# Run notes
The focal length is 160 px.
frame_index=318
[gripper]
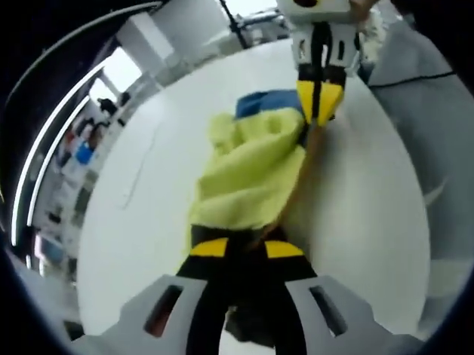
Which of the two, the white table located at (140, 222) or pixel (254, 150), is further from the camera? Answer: The white table located at (140, 222) is more distant.
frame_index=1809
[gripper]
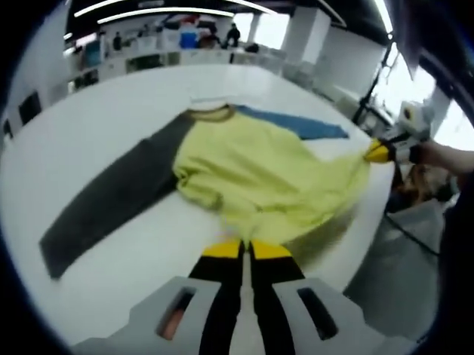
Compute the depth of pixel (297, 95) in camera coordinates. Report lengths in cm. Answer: 70.5 centimetres, roughly.
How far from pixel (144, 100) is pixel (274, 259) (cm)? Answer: It comes to 54.4 centimetres.
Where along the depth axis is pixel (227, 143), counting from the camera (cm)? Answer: 31.6 centimetres, roughly.
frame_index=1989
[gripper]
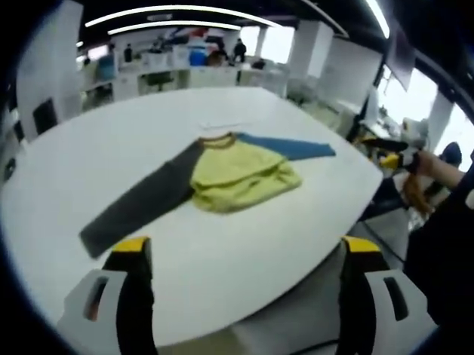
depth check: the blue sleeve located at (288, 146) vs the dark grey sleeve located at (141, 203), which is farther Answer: The blue sleeve, by depth.
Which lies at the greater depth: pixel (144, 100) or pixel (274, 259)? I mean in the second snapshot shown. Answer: Pixel (144, 100) is further.
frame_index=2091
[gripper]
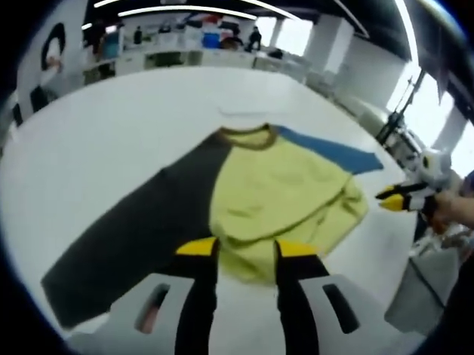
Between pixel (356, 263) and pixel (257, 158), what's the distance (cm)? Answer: About 26.1 centimetres apart.
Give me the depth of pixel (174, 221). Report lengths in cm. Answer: I'd estimate 18.5 centimetres.
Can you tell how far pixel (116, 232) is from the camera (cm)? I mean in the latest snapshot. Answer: It's roughly 15.3 centimetres from the lens.
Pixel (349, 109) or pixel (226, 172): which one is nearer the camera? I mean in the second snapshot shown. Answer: Pixel (226, 172), by the look of it.
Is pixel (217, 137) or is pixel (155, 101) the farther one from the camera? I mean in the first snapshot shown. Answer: Pixel (155, 101) is further away.
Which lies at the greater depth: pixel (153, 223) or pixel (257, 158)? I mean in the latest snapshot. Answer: The farther one is pixel (257, 158).
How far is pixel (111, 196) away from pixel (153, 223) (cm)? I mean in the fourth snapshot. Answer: I'd say 8.7 centimetres.
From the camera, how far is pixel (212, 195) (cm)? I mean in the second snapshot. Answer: That's 22.9 centimetres.
